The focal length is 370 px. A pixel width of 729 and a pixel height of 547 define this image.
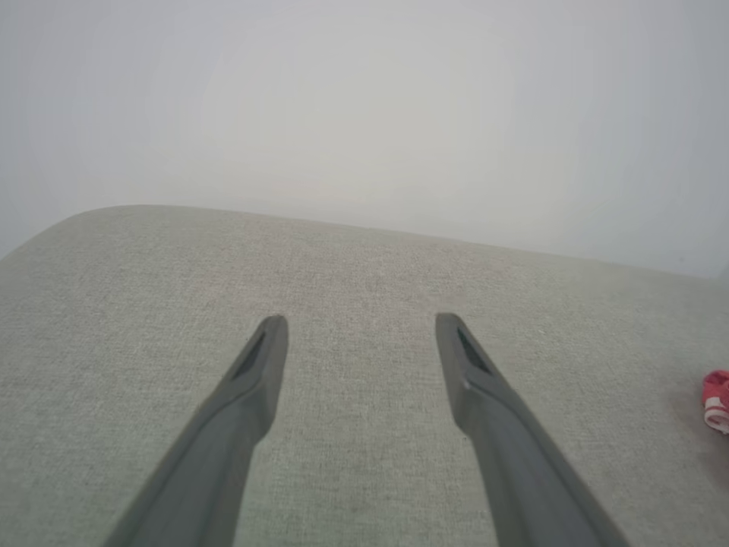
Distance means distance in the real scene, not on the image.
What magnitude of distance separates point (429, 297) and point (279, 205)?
13.33 inches

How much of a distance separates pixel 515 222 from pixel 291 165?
1.174ft

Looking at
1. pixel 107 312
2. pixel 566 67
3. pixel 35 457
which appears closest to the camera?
pixel 35 457

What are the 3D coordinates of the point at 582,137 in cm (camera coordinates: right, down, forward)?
(31.0, -19.4, 51.4)

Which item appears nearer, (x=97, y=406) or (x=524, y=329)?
(x=97, y=406)

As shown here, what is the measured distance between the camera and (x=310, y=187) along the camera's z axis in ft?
1.801

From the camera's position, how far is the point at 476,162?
535 mm

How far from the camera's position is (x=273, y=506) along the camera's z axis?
0.172 meters

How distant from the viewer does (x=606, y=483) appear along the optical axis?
0.194 metres

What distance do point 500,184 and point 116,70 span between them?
54.1cm

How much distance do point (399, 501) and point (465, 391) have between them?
13.4 cm

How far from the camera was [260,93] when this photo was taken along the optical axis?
47.4 cm

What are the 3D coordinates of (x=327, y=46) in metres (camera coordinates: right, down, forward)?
(-0.045, -0.278, 0.445)

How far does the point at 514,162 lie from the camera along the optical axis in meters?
0.534

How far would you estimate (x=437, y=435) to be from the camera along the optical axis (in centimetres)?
20.6

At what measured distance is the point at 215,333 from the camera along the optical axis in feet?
0.819

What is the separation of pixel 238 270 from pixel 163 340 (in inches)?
3.45

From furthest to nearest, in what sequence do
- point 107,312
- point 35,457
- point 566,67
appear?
point 566,67, point 107,312, point 35,457

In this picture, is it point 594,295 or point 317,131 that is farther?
point 317,131

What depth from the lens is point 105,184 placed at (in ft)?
1.753

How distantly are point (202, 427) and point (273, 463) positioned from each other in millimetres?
136

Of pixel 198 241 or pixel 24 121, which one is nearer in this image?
pixel 198 241

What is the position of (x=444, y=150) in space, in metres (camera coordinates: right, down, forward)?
(0.114, -0.175, 0.523)
